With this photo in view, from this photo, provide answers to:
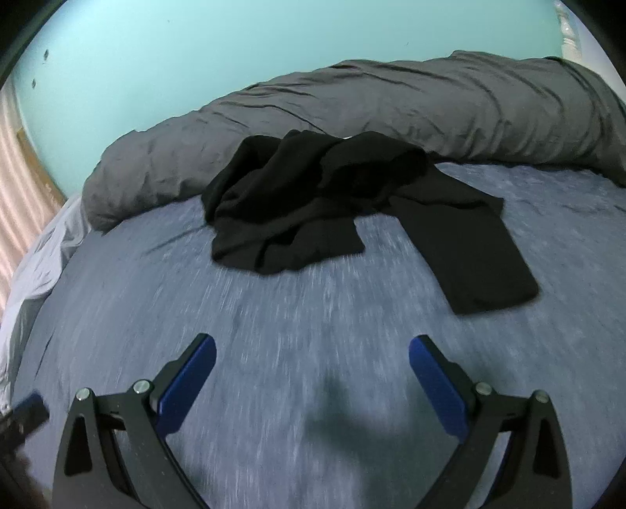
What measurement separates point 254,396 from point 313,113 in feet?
1.460

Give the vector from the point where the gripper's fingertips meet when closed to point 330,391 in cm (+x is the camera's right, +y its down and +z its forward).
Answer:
(1.5, 7.2, 6.5)

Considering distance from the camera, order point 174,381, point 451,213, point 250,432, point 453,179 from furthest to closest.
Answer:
point 453,179
point 451,213
point 250,432
point 174,381

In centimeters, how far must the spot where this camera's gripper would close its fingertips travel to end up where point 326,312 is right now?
12.1

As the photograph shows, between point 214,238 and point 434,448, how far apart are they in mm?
377

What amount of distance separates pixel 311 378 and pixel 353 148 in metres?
0.267

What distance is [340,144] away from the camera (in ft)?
0.904

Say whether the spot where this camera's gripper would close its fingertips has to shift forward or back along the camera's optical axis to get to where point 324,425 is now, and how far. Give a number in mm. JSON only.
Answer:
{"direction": "forward", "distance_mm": 45}

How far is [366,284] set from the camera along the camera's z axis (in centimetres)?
25.8

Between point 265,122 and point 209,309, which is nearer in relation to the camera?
point 209,309

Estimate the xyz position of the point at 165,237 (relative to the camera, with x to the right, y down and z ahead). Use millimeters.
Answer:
(-302, -65, 424)

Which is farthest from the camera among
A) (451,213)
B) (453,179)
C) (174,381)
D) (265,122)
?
(265,122)

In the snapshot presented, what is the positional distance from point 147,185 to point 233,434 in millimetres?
579

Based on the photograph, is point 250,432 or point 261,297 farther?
point 261,297

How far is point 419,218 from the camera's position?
29.1cm

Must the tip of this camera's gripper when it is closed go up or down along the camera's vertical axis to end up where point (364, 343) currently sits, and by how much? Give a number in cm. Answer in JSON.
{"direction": "down", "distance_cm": 3.4}

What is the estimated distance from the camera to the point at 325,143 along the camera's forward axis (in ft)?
0.895

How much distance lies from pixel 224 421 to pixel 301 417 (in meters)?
0.080

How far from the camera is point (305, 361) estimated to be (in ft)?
0.718

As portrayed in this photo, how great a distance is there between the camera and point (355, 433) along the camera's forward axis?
164mm

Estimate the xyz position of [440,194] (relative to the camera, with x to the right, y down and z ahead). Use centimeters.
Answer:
(18.2, -10.6, 29.7)

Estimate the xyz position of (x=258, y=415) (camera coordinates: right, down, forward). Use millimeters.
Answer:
(-51, 137, 191)

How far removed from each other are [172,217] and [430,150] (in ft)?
1.778

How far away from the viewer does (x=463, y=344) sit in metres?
0.185

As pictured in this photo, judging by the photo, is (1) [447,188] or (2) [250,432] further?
(1) [447,188]

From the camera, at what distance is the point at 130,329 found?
0.293 meters

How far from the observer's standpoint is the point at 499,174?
30.5 cm
